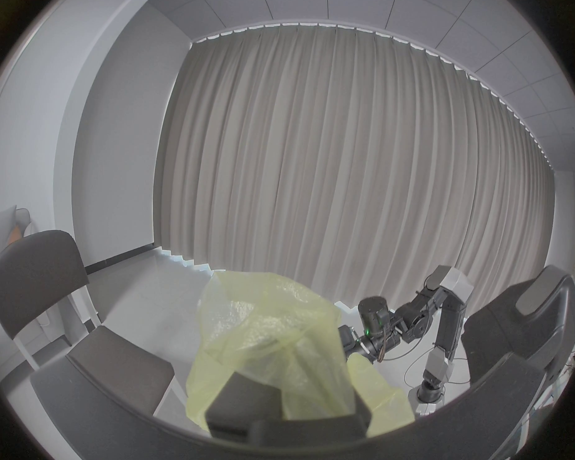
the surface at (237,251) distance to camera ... 150.1 cm
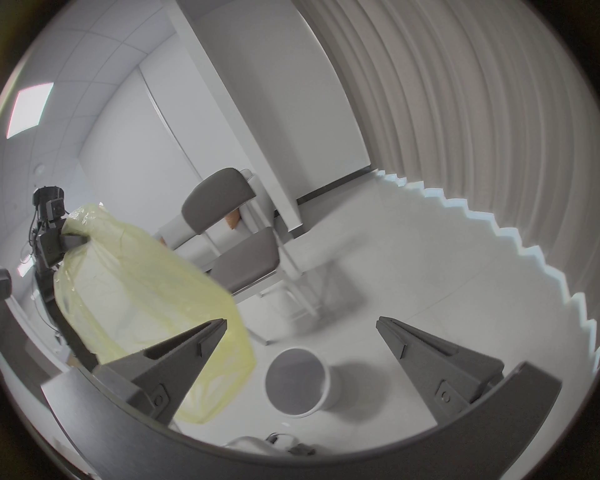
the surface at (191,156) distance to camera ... 163.1 cm
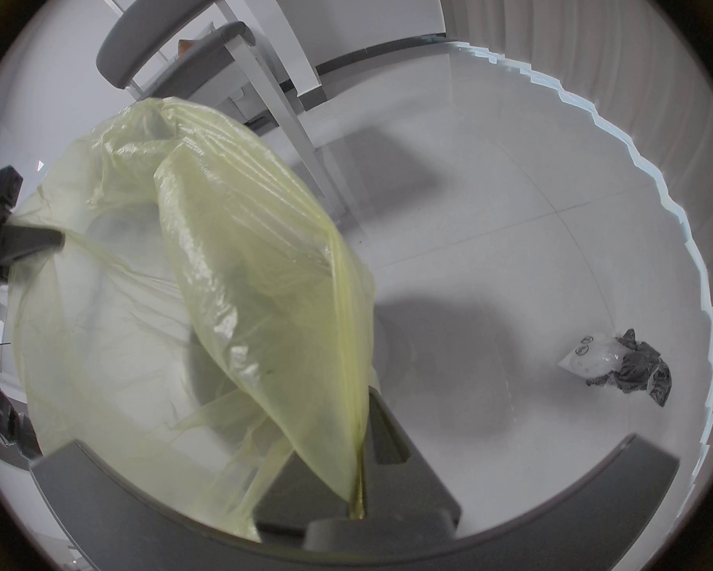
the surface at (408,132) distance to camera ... 54.0 cm
